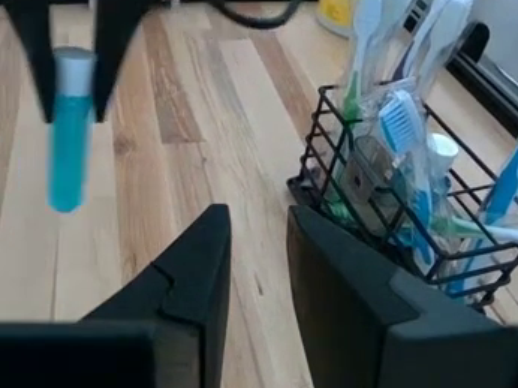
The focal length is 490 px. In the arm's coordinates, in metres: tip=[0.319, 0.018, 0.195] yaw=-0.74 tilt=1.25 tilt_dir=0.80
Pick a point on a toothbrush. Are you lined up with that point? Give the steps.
Toothbrush: at (367, 17)
Spot straight below the gripper: below the image
Offset right in the image ≈ 0.078 m
Offset up in the image ≈ 0.183 m
Image right, in the arm's axes = (cos(yaw), sin(yaw)) = (cos(-0.74), sin(-0.74)) = (0.738, -0.674)
Image up, in the arm's axes = (-sin(yaw), cos(yaw)) = (0.674, 0.738)
Move = offset right × image right + offset up × image up = 0.078 × (0.738, -0.674) + 0.183 × (0.674, 0.738) = (0.181, 0.082) m
Target = tip + move = (0.319, 0.018) + (0.181, 0.082) = (0.500, 0.100) m
Distance to move = √(0.181² + 0.082²) = 0.199 m
Lined up (within 0.02 m)? 0.199 ≥ 0.02, so no
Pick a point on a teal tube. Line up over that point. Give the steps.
Teal tube: at (71, 107)
Spot straight below the gripper: below the image
Offset right in the image ≈ -0.078 m
Offset up in the image ≈ 0.132 m
Image right, in the arm's axes = (cos(yaw), sin(yaw)) = (cos(-0.74), sin(-0.74)) = (0.738, -0.674)
Image up, in the arm's axes = (-sin(yaw), cos(yaw)) = (0.674, 0.738)
Move = offset right × image right + offset up × image up = -0.078 × (0.738, -0.674) + 0.132 × (0.674, 0.738) = (0.031, 0.150) m
Target = tip + move = (0.319, 0.018) + (0.031, 0.150) = (0.350, 0.168) m
Distance to move = √(0.031² + 0.150²) = 0.153 m
Already lined up (within 0.02 m)? 0.153 ≥ 0.02, so no
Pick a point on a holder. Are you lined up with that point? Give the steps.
Holder: at (340, 185)
Spot straight below the gripper: below the image
Offset right in the image ≈ 0.088 m
Offset up in the image ≈ 0.170 m
Image right, in the arm's axes = (cos(yaw), sin(yaw)) = (cos(-0.74), sin(-0.74)) = (0.738, -0.674)
Image up, in the arm's axes = (-sin(yaw), cos(yaw)) = (0.674, 0.738)
Move = offset right × image right + offset up × image up = 0.088 × (0.738, -0.674) + 0.170 × (0.674, 0.738) = (0.180, 0.066) m
Target = tip + move = (0.319, 0.018) + (0.180, 0.066) = (0.499, 0.084) m
Distance to move = √(0.180² + 0.066²) = 0.192 m
Lined up (within 0.02 m)? 0.192 ≥ 0.02, so no
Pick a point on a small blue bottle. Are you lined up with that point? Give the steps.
Small blue bottle: at (74, 59)
Spot straight below the gripper: below the image
Offset right in the image ≈ -0.077 m
Offset up in the image ≈ 0.141 m
Image right, in the arm's axes = (cos(yaw), sin(yaw)) = (cos(-0.74), sin(-0.74)) = (0.738, -0.674)
Image up, in the arm's axes = (-sin(yaw), cos(yaw)) = (0.674, 0.738)
Move = offset right × image right + offset up × image up = -0.077 × (0.738, -0.674) + 0.141 × (0.674, 0.738) = (0.038, 0.156) m
Target = tip + move = (0.319, 0.018) + (0.038, 0.156) = (0.357, 0.174) m
Distance to move = √(0.038² + 0.156²) = 0.161 m
Lined up (within 0.02 m)? 0.161 ≥ 0.02, so no
